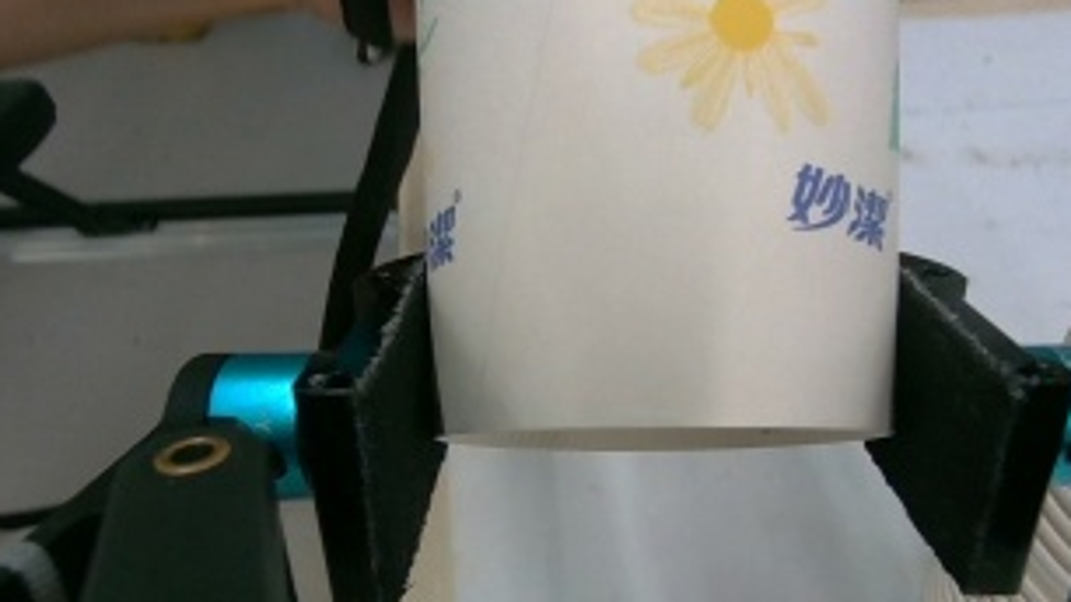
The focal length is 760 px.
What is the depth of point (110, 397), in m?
1.085
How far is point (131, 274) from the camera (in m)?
1.288
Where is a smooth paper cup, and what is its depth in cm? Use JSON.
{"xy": [656, 148], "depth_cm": 7.2}
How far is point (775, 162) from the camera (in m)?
0.073
